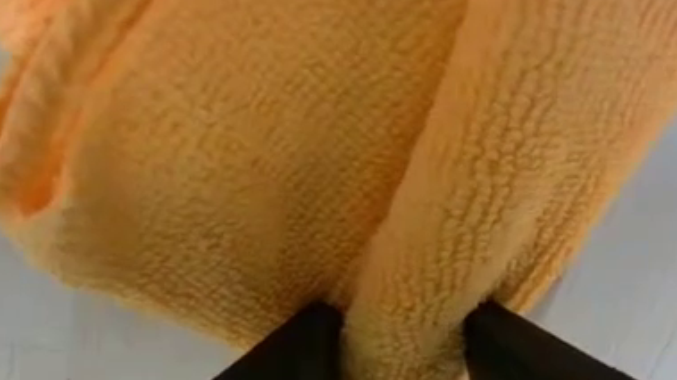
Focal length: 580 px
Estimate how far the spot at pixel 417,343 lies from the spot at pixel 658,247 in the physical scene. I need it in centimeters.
I'd say 5.2 cm.
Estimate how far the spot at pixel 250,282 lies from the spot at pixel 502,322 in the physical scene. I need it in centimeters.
I'd say 4.2 cm.
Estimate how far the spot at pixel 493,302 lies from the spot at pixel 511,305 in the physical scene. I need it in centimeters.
I'd say 0.5 cm.
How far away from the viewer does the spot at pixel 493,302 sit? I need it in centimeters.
Roughly 10.2 cm from the viewpoint.
